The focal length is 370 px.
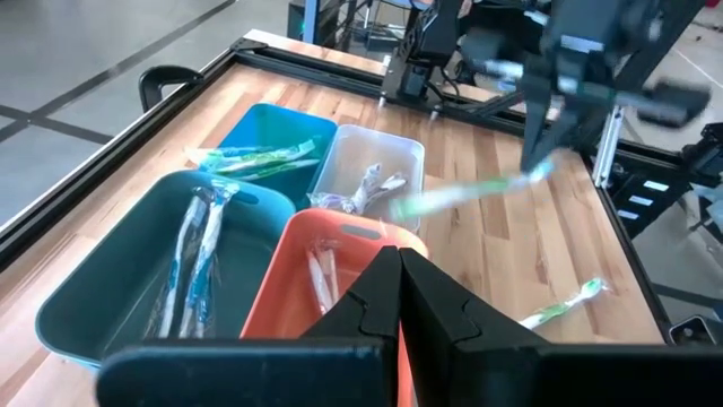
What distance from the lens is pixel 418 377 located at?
81mm

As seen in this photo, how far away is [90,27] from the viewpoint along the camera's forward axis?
2539 mm

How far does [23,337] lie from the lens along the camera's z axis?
0.316 m

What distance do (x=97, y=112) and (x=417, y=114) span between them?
1919 mm

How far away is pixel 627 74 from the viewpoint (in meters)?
0.625

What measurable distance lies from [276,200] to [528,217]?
388 mm

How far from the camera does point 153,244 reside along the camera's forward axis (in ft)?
1.212

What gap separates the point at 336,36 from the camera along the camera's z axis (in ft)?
7.996

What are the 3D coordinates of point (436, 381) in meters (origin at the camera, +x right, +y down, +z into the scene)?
(0.014, 0.033, 0.069)

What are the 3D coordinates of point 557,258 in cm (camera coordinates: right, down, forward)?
(27.2, 7.3, 51.1)

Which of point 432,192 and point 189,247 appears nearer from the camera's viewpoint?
point 189,247

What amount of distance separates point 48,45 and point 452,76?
8.920 ft

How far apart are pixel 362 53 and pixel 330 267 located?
99.48 inches

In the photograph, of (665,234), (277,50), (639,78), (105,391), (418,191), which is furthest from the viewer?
(665,234)

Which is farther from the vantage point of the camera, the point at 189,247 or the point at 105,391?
the point at 189,247

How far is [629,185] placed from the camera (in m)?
0.755

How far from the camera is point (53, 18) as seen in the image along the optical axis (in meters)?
2.532
